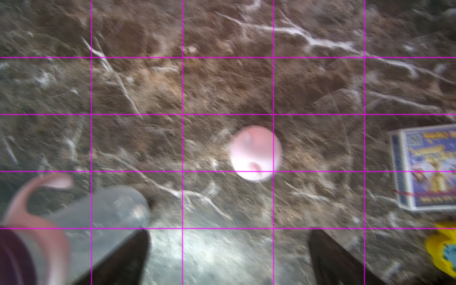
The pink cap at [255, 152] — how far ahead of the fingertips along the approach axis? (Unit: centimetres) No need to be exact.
9
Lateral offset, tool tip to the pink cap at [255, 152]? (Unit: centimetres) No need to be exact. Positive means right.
+3
